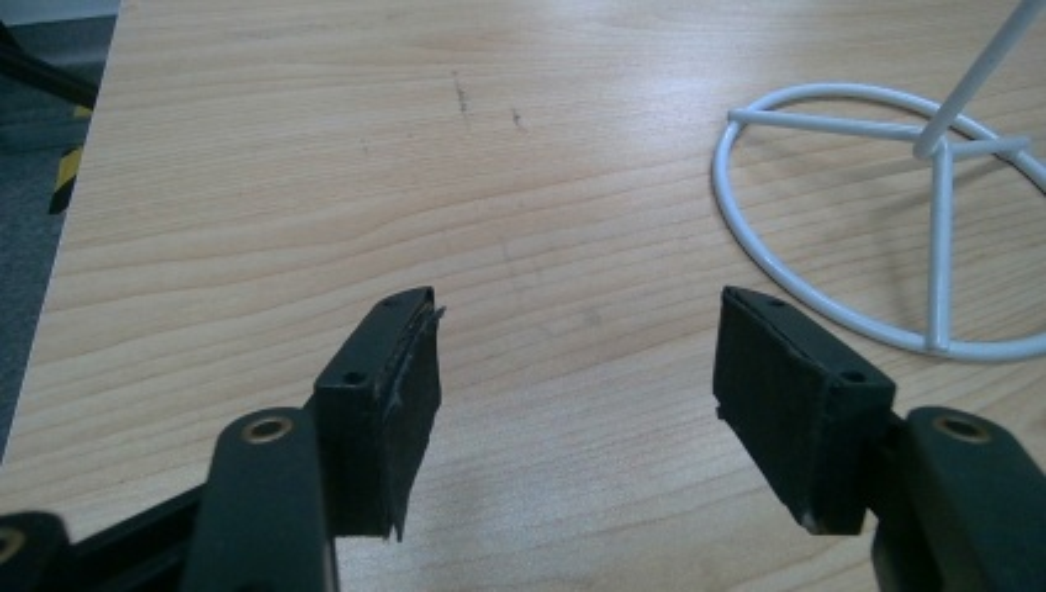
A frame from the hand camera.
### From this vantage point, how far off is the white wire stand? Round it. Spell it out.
Twenty-three centimetres.

